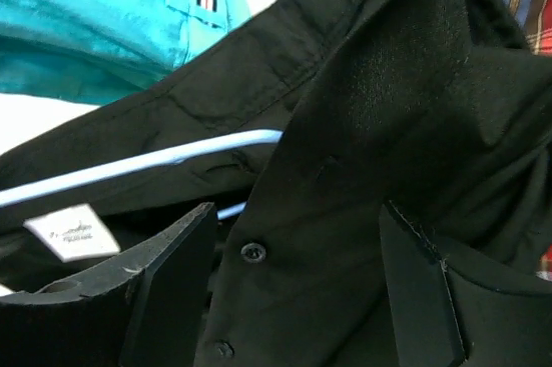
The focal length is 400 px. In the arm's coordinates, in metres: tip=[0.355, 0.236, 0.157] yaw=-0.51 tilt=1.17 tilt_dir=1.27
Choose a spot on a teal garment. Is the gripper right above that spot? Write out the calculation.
Teal garment: at (96, 0)
Where the gripper would land: (384, 234)
Gap right in the image ≈ -0.134 m
Gap up in the image ≈ 0.138 m
Image right, in the arm's axes = (cos(yaw), sin(yaw)) = (cos(-0.51), sin(-0.51)) = (0.873, -0.488)
Image up, in the arm's axes = (-sin(yaw), cos(yaw)) = (0.488, 0.873)
Move = gap right × image right + gap up × image up = -0.134 × (0.873, -0.488) + 0.138 × (0.488, 0.873) = (-0.050, 0.186) m
Goal = tip + move = (0.355, 0.236) + (-0.050, 0.186) = (0.305, 0.422) m
Distance to move = √((-0.050)² + 0.186²) = 0.193 m
Lined up (within 0.02 m)? 0.193 ≥ 0.02, so no
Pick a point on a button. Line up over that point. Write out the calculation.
Button: at (225, 352)
Where the gripper would land: (384, 234)
Gap right in the image ≈ -0.073 m
Gap up in the image ≈ -0.066 m
Image right, in the arm's axes = (cos(yaw), sin(yaw)) = (cos(-0.51), sin(-0.51)) = (0.873, -0.488)
Image up, in the arm's axes = (-sin(yaw), cos(yaw)) = (0.488, 0.873)
Move = gap right × image right + gap up × image up = -0.073 × (0.873, -0.488) + (-0.066) × (0.488, 0.873) = (-0.096, -0.022) m
Goal = tip + move = (0.355, 0.236) + (-0.096, -0.022) = (0.259, 0.214) m
Distance to move = √((-0.096)² + (-0.022)²) = 0.098 m
Lined up before moving (within 0.02 m)? 0.098 ≥ 0.02, so no
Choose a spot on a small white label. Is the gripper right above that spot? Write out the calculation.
Small white label: at (76, 235)
Where the gripper would land: (384, 234)
Gap right in the image ≈ -0.106 m
Gap up in the image ≈ -0.005 m
Image right, in the arm's axes = (cos(yaw), sin(yaw)) = (cos(-0.51), sin(-0.51)) = (0.873, -0.488)
Image up, in the arm's axes = (-sin(yaw), cos(yaw)) = (0.488, 0.873)
Move = gap right × image right + gap up × image up = -0.106 × (0.873, -0.488) + (-0.005) × (0.488, 0.873) = (-0.095, 0.047) m
Goal = tip + move = (0.355, 0.236) + (-0.095, 0.047) = (0.260, 0.283) m
Distance to move = √((-0.095)² + 0.047²) = 0.106 m
Lined up (within 0.02 m)? 0.106 ≥ 0.02, so no
